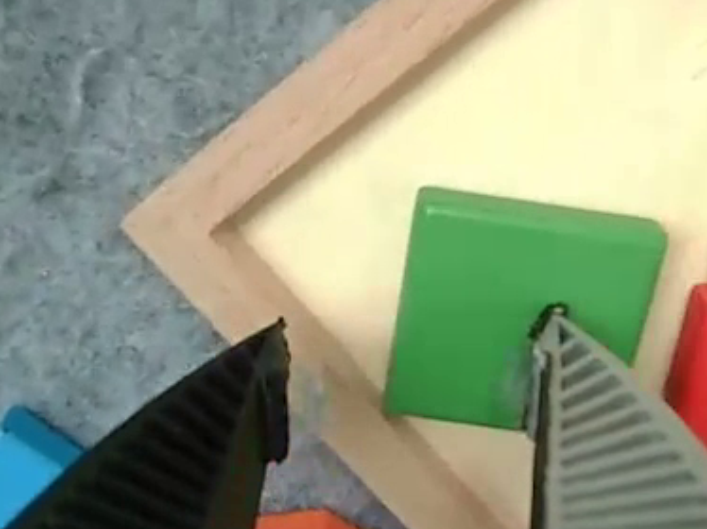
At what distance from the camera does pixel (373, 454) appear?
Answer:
Around 5.5 in.
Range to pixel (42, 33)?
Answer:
Roughly 4.9 in from the viewpoint.
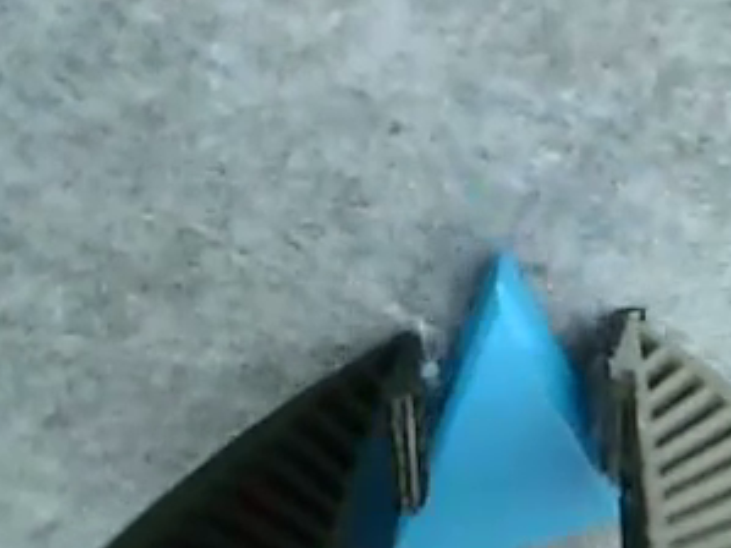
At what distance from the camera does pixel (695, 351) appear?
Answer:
Around 4.8 in.
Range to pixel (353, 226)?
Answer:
Roughly 4.6 in from the viewpoint.
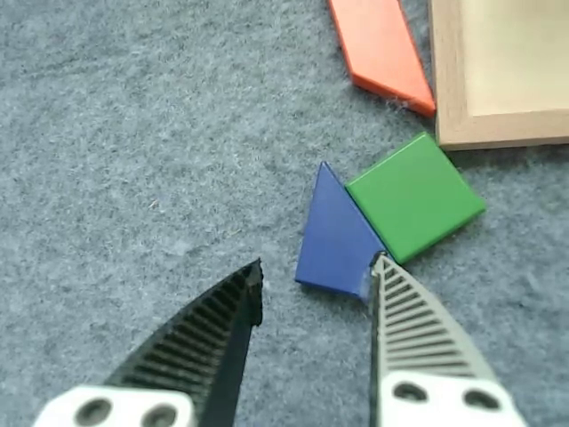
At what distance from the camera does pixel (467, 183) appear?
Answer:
Around 5.5 in.
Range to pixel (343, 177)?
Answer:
Roughly 6.2 in from the viewpoint.
